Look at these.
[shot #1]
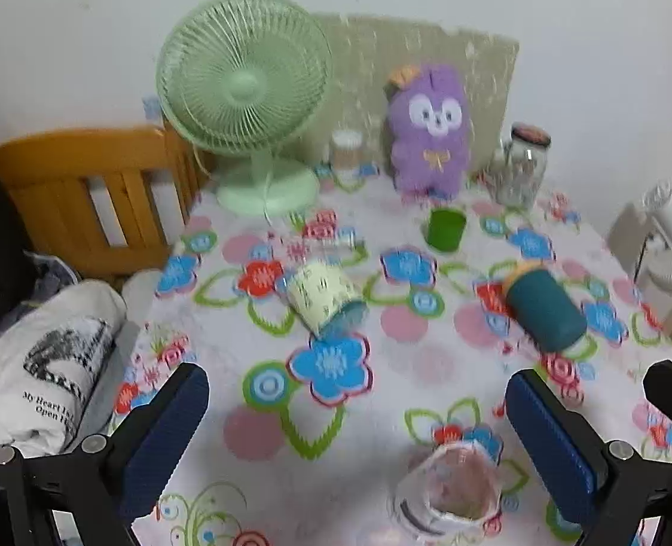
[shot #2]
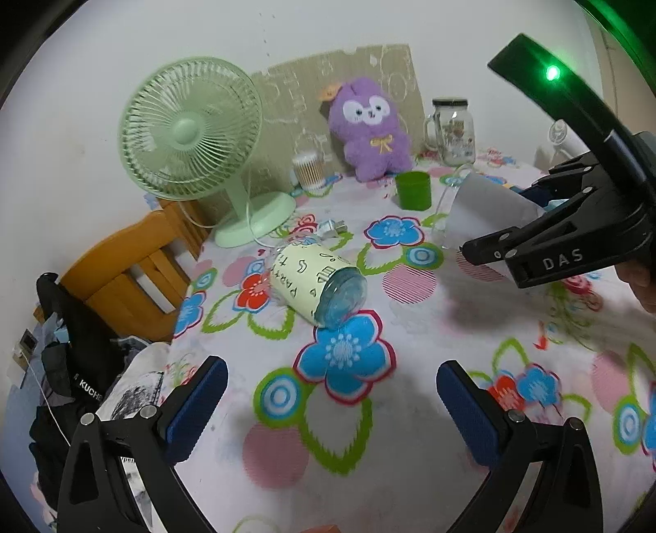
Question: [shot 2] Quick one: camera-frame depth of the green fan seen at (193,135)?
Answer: Roughly 24.4 centimeters

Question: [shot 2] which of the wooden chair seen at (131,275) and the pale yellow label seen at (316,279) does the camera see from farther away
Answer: The wooden chair

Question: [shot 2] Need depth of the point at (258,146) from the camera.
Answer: Roughly 45.8 centimeters

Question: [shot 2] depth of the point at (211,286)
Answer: Roughly 34.6 centimeters

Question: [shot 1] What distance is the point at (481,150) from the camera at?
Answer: Roughly 66.2 centimeters

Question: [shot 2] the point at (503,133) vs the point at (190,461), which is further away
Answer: The point at (503,133)

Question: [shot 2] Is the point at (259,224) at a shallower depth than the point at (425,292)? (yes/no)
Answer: No

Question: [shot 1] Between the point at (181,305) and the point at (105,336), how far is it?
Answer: Roughly 22.9 centimeters

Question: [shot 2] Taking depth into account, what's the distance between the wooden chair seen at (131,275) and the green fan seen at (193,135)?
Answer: Roughly 52.2 centimeters

